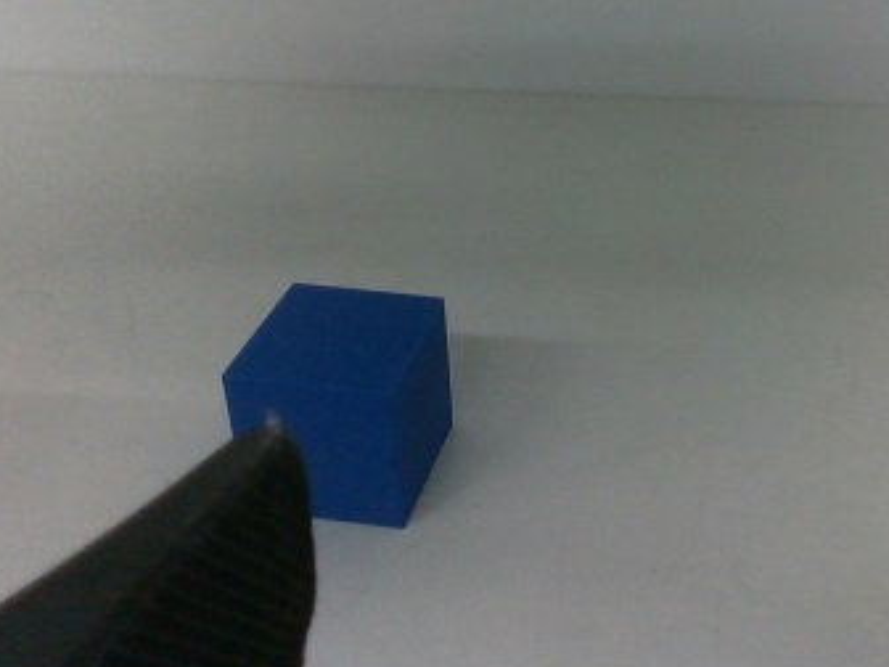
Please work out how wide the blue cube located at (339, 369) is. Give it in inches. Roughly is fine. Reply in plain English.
To fit around the blue cube located at (339, 369), the fingers should spread 3 inches.

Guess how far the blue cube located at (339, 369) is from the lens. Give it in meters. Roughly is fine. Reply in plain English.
In this image, the depth of the blue cube located at (339, 369) is roughly 0.34 meters.

